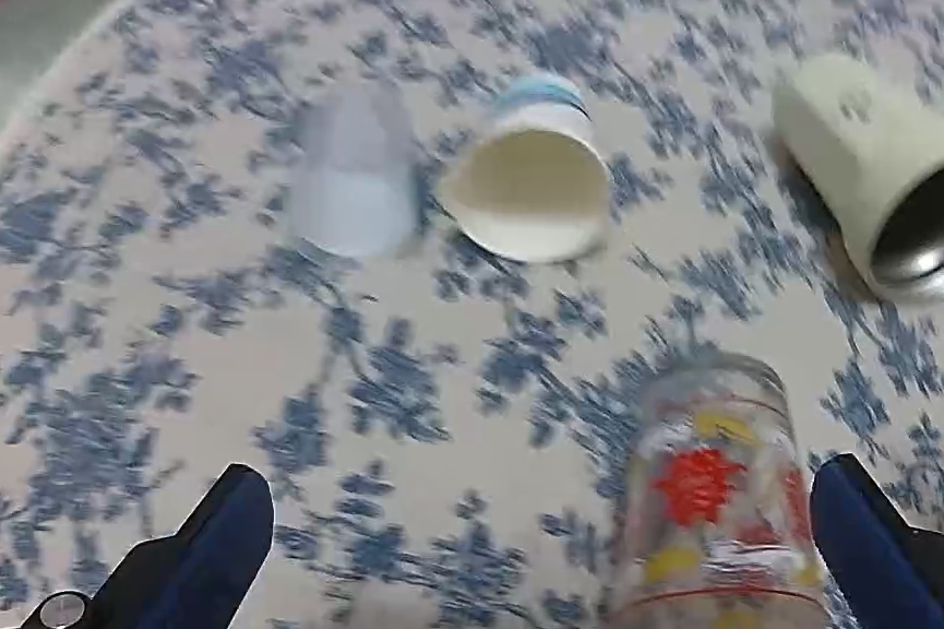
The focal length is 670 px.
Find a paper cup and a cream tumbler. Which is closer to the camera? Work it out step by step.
Paper cup: at (529, 184), depth ≈ 29.7 cm
Cream tumbler: at (898, 180), depth ≈ 26.1 cm
Depths: 26.1 < 29.7
Closer: cream tumbler
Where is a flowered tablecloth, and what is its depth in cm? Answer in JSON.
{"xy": [107, 408], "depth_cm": 24.0}
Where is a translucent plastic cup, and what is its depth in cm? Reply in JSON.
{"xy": [355, 175], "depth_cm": 28.5}
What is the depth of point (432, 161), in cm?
36.4
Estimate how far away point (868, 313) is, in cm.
30.4
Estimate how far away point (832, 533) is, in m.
0.105
